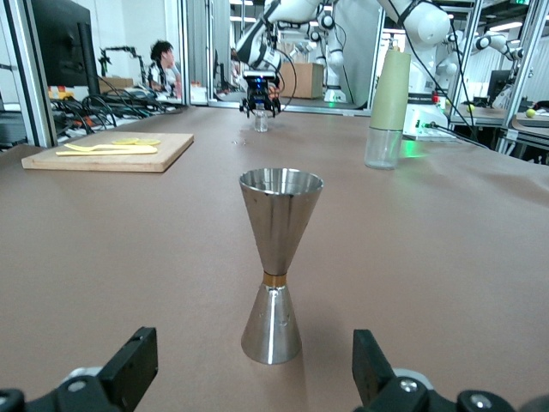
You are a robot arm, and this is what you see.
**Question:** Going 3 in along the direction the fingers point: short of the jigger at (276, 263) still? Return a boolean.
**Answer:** False

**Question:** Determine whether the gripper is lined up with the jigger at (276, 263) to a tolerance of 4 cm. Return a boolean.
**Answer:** True

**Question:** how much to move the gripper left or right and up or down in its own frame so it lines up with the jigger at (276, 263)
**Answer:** Right: 0.4 in / up: 1.1 in

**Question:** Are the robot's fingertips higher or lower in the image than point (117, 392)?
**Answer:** Higher

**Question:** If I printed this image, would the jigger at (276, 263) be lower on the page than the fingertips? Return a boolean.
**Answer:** False

